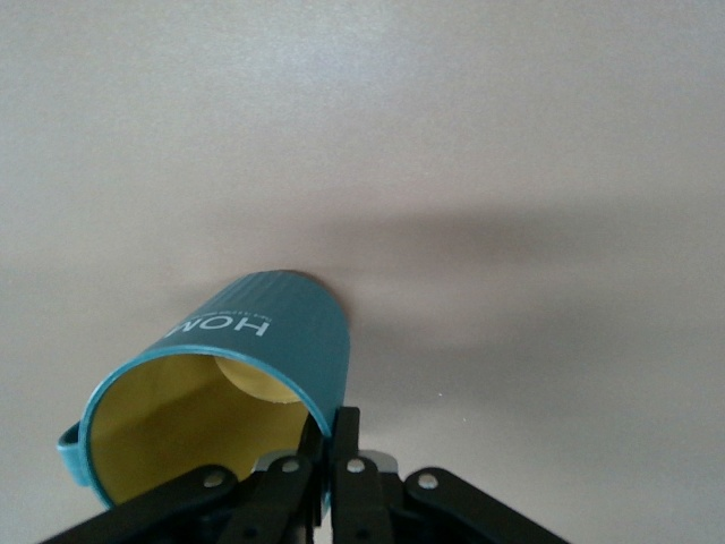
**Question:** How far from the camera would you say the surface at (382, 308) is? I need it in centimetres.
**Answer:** 22.9

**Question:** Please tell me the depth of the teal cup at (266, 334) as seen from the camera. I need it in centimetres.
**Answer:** 14.1

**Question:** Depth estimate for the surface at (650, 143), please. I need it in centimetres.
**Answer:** 19.6

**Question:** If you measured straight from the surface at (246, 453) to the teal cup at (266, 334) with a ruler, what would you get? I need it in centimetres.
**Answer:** 7.0

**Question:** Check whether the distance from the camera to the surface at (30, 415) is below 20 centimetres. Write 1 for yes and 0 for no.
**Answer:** 0

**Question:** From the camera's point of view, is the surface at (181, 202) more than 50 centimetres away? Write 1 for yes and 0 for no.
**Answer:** 0

